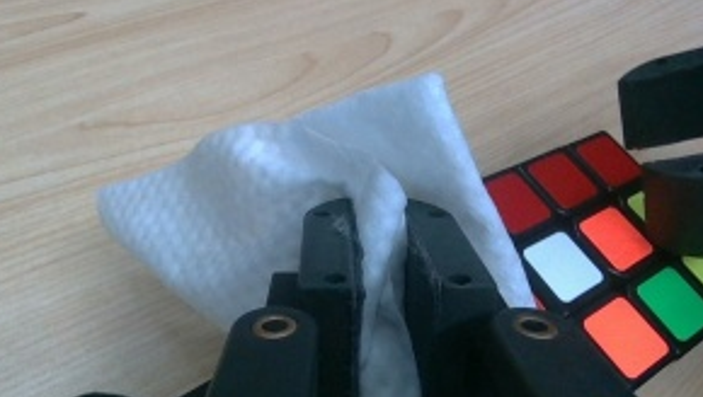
Is the white wipe seen at (296,197) more in the foreground than the spot at pixel (69,127)? Reply YES or NO. -> YES
In this image, is the spot at pixel (689,18) over 0.2 meters away from the camera? Reply YES or NO. -> YES
Estimate, in the real 3D scene, the distance from the white wipe seen at (296,197) to the spot at pixel (420,52). -> roughly 0.176 meters
